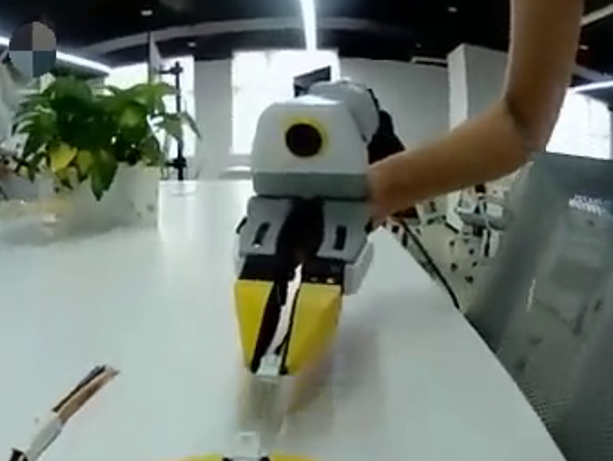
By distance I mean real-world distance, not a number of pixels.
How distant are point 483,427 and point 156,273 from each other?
36.8 cm

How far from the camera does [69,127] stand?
58.5 centimetres

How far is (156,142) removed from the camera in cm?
69.6

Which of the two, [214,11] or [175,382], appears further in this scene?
[214,11]

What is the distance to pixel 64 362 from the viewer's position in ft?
0.711

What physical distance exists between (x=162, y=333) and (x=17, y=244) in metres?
0.496

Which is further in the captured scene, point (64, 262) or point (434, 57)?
point (434, 57)

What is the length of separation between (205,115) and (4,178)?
4392 mm

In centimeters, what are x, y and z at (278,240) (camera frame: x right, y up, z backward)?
(-1.6, -0.6, -22.4)

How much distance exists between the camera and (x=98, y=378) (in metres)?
0.202

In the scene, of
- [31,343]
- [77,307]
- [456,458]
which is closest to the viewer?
[456,458]

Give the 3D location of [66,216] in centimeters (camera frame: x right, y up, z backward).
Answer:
(-43.9, 3.6, -60.8)

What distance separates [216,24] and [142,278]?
4906 millimetres

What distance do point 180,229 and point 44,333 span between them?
41.0 cm

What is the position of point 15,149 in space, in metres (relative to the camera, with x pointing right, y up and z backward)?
(-1.010, 0.325, -1.051)

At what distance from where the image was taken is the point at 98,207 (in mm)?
639

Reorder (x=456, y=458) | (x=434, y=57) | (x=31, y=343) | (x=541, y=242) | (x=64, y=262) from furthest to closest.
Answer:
1. (x=434, y=57)
2. (x=64, y=262)
3. (x=541, y=242)
4. (x=31, y=343)
5. (x=456, y=458)

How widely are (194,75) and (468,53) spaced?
3.807 metres

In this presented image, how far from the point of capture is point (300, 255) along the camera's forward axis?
25.7cm

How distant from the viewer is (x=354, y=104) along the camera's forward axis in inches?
9.55

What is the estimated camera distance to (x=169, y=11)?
386.1cm

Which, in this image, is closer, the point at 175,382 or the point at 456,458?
the point at 456,458

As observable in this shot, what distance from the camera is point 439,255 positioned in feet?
12.149
